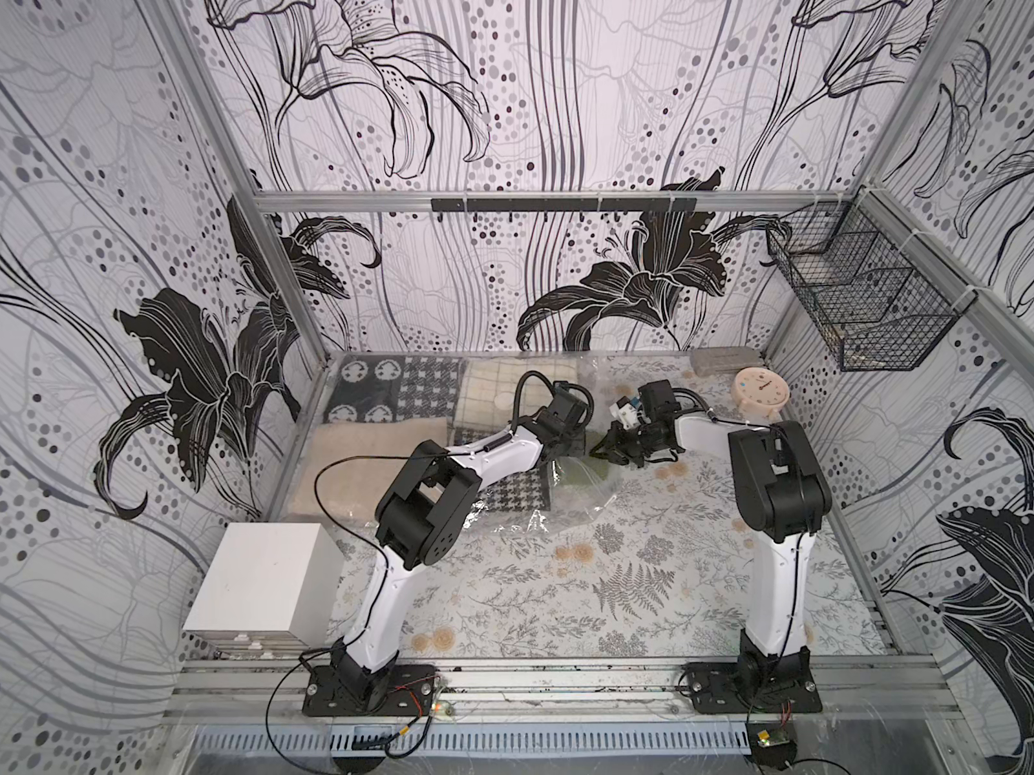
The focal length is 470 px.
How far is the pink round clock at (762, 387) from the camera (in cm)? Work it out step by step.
Edges: (735, 387), (790, 387)
Actual size: about 12.8 cm
Size in pixels = 790 - 735 = 55 px
Depth = focal length * actual size / size in pixels = 470 * 12.8 / 55 = 109.4 cm
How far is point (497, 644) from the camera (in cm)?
79.9
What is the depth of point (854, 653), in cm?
78.4
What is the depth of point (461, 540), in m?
0.915
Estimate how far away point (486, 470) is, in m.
0.620
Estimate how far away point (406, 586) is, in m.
0.585
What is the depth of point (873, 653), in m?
0.785
